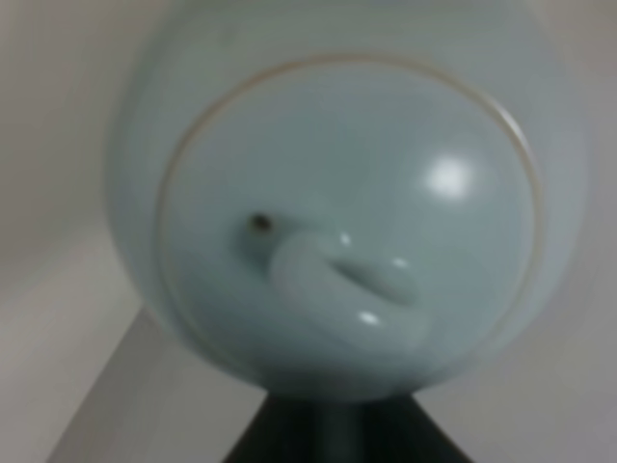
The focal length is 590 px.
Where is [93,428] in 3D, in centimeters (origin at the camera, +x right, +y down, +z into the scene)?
(-12.2, 11.0, 33.3)

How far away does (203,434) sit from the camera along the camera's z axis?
31.9 cm

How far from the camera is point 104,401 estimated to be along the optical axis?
0.327 metres

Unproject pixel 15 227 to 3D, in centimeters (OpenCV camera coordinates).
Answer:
(-9.2, -0.2, 18.6)

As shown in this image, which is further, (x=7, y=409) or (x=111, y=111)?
(x=7, y=409)

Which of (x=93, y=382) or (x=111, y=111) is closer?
(x=111, y=111)

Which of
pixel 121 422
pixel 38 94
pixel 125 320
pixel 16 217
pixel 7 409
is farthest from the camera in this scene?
pixel 121 422

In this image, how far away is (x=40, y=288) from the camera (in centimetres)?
21.7

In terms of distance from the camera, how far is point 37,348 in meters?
0.239

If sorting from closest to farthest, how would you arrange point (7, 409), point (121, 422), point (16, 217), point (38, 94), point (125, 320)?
1. point (38, 94)
2. point (16, 217)
3. point (7, 409)
4. point (125, 320)
5. point (121, 422)

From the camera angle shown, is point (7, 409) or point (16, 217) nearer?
point (16, 217)

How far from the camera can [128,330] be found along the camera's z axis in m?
0.298

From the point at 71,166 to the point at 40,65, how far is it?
4.2 centimetres

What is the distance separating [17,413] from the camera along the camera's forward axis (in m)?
0.258

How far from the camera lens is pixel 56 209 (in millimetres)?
196

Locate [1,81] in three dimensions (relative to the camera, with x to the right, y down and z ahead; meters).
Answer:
(-0.076, -0.037, 0.147)

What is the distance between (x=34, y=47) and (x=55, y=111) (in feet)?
0.076

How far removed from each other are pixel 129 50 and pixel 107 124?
0.026 m

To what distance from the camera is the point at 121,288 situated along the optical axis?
0.874ft

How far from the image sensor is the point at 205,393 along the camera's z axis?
12.44 inches

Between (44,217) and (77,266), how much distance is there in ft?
0.124

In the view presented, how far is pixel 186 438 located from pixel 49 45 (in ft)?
0.766

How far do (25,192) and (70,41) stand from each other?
0.050 m
